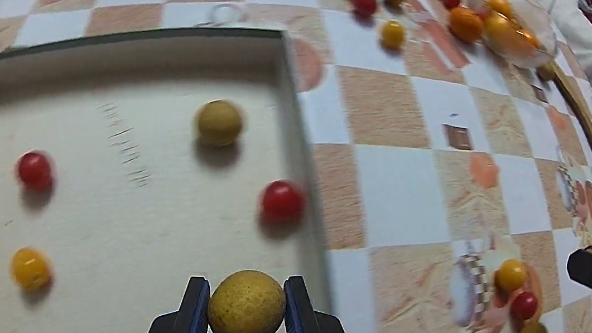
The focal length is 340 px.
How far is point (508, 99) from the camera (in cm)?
24.6
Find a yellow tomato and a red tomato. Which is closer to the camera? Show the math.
Yellow tomato: at (30, 271), depth: about 14.5 cm
Red tomato: at (282, 198), depth: about 17.2 cm
Depths: 14.5 < 17.2
Closer to the camera: yellow tomato
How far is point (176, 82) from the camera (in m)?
0.208
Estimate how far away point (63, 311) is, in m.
0.155
